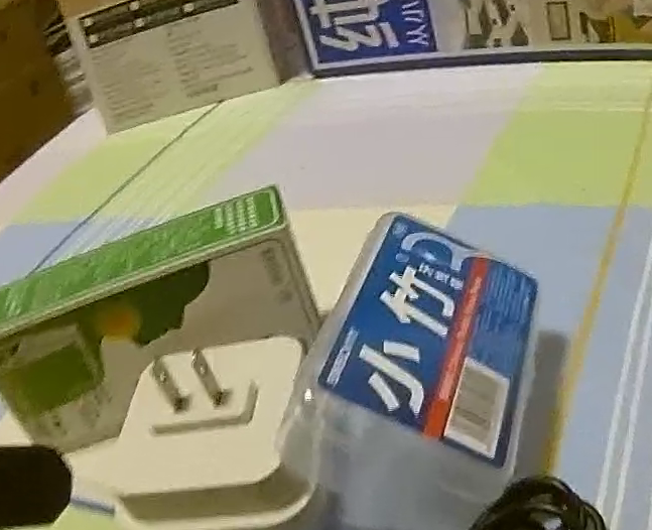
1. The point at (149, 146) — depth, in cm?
48.7 centimetres
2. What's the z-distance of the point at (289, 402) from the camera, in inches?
7.8 inches
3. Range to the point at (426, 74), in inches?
18.3 inches
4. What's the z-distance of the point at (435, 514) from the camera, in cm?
17.7 centimetres
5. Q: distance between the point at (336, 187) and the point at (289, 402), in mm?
182 millimetres
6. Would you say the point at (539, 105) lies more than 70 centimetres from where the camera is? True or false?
False
